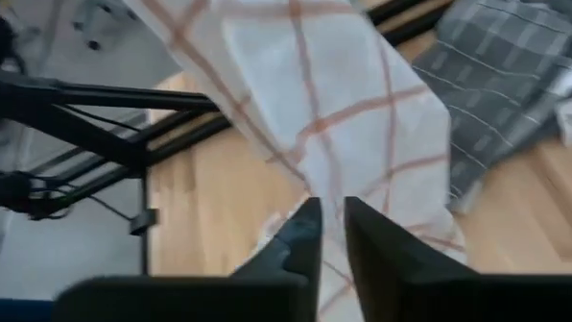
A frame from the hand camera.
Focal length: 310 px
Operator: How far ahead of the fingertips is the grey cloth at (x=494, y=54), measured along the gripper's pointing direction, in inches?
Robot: 9.6 inches
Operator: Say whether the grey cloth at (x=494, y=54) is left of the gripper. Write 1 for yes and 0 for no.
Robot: 0
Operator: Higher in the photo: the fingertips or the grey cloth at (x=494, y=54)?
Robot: the grey cloth at (x=494, y=54)
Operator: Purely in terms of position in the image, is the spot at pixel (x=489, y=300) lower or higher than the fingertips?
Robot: lower
